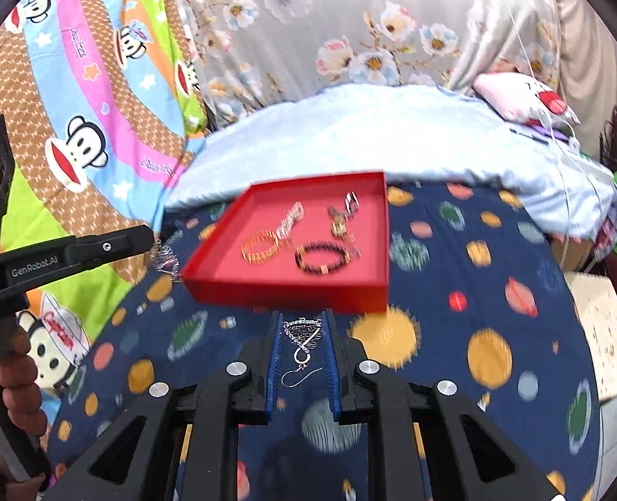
Compute the depth of the spot at <191, 311> in camera coordinates.
(A) 64 mm
(B) 307 mm
(C) 676 mm
(D) 140 mm
B
Camera distance of the spot at <383, 235>?
(A) 154 mm
(B) 336 mm
B
Depth estimate for the spot at <86, 213>, please.
(A) 757 mm
(B) 412 mm
(C) 1391 mm
(D) 2554 mm
B
Please identify which of the spot at <147, 281> and the spot at <376, 309> is nearest the camera.
(A) the spot at <147, 281>
(B) the spot at <376, 309>
B
Straight-line distance, the spot at <191, 311> to the spot at <426, 76>?
(A) 2576 mm
(B) 5441 mm
(C) 577 mm
(D) 1220 mm
D
Check which of the spot at <465, 194> and the spot at <426, 76> is farther from the camera.
(A) the spot at <465, 194>
(B) the spot at <426, 76>
B
